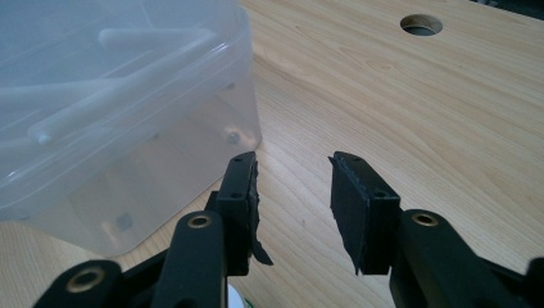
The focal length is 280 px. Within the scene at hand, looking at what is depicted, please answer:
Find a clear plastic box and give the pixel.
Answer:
[121, 116]

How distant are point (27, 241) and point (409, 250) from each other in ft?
0.96

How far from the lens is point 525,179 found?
219mm

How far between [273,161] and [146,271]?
19.2cm

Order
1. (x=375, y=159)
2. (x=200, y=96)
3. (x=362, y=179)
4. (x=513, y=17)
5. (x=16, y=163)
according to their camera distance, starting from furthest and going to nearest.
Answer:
1. (x=513, y=17)
2. (x=375, y=159)
3. (x=200, y=96)
4. (x=16, y=163)
5. (x=362, y=179)

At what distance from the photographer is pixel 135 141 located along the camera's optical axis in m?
0.16

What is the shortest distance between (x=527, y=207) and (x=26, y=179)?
12.40 inches

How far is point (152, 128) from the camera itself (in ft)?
0.53

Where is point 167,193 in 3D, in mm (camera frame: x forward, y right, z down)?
(207, -77, 29)

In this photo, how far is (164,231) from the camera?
0.22 metres

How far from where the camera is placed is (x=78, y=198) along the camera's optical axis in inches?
6.04

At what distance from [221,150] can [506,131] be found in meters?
0.25

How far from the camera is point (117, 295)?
0.05m

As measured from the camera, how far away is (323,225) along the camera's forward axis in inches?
8.39

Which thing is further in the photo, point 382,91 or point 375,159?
point 382,91

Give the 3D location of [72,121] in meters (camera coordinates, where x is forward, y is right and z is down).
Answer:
(0.131, -0.094, -0.015)

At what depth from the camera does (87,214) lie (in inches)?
6.56

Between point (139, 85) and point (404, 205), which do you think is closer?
point (139, 85)

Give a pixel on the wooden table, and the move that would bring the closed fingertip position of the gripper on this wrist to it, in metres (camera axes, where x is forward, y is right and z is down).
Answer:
[416, 121], offset (0.150, 0.128, -0.037)
